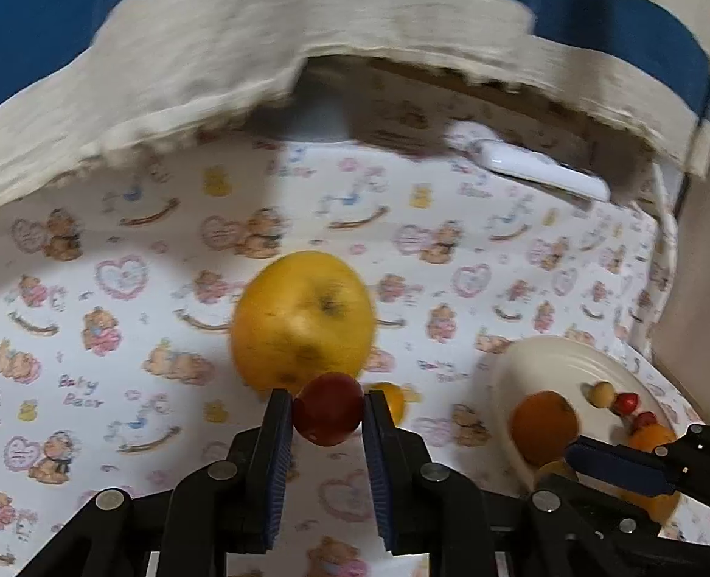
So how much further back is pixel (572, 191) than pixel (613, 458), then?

14.5 centimeters

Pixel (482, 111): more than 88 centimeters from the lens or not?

Nope

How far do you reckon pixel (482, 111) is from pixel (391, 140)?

16.8 centimeters

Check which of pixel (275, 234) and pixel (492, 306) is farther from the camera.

Pixel (492, 306)

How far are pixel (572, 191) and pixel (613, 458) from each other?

22.1 centimeters

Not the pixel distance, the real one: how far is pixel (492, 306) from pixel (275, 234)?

20.6 centimeters

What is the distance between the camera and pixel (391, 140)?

26.5 centimeters

